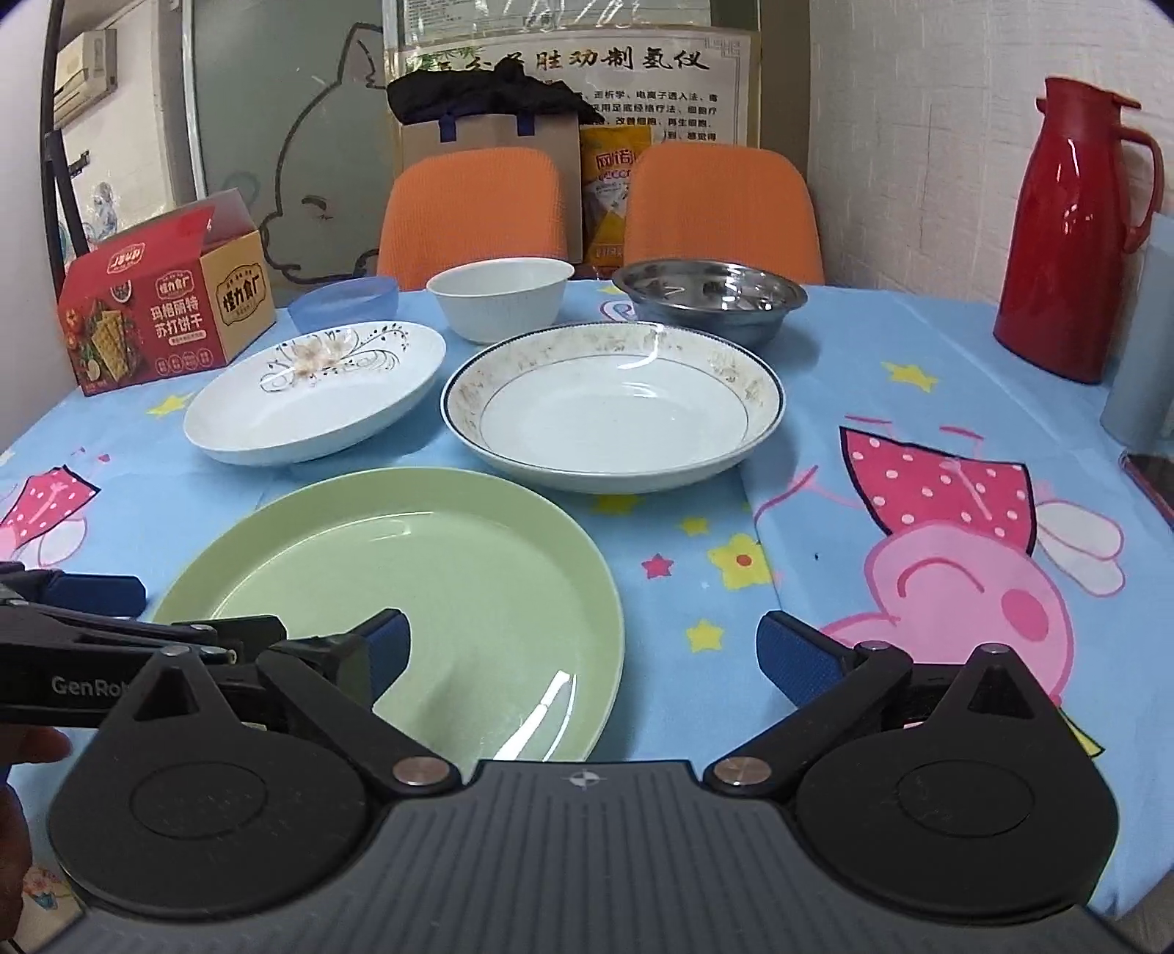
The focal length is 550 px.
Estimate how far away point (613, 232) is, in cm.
122.1
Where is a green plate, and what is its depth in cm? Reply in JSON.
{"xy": [503, 588], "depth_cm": 20.4}
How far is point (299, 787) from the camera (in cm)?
4.7
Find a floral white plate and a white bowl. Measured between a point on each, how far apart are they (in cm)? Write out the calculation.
Floral white plate: at (320, 392), depth ≈ 35.8 cm
White bowl: at (495, 299), depth ≈ 36.8 cm
Offset in the image plane ≈ 14.2 cm
Depth offset = 36.8 - 35.8 = 1.0 cm
Distance = √(offset in the image plane² + depth offset²) = √(14.2² + 1.0²) = 14.2 cm
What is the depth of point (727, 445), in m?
0.270
